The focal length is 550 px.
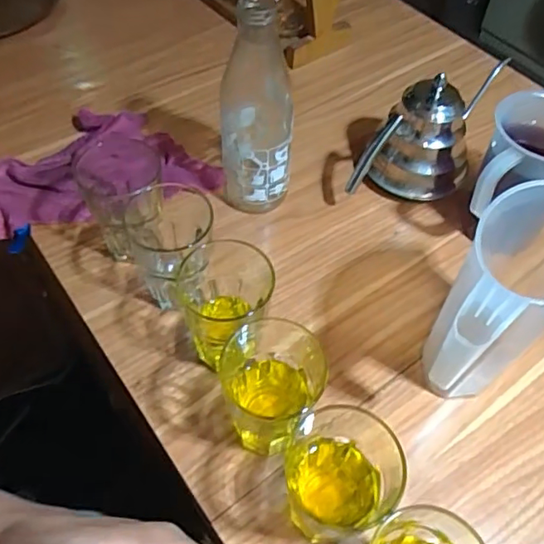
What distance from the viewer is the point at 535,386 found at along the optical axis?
0.59 metres

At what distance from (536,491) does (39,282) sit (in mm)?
1211

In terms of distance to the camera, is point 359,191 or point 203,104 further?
point 203,104

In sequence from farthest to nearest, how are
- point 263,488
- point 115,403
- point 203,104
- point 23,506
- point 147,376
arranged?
point 115,403 → point 203,104 → point 147,376 → point 263,488 → point 23,506

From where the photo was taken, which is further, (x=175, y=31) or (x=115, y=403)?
(x=115, y=403)

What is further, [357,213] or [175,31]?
[175,31]

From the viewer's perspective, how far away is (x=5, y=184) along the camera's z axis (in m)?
0.71

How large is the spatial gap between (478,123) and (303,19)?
1.104ft

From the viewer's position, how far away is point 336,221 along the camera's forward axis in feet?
2.33

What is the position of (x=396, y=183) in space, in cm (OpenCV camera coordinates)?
(16.7, -11.9, 72.1)

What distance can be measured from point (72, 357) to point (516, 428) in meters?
1.27

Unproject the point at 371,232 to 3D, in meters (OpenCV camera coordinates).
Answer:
(0.128, -0.052, 0.702)

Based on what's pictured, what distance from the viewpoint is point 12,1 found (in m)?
1.03

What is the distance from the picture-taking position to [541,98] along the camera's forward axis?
1.985ft

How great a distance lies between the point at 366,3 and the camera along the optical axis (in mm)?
1041

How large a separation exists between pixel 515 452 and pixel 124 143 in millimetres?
598

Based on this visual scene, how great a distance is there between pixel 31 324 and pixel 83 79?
2.687 feet

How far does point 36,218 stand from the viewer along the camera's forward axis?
69.5 centimetres

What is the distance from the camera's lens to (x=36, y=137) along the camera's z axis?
2.608 ft

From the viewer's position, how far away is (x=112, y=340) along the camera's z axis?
600 mm

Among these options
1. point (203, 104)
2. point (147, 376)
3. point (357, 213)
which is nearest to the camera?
point (147, 376)

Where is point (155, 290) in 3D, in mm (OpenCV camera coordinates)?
(-133, 20, 632)

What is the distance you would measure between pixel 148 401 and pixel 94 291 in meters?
0.15
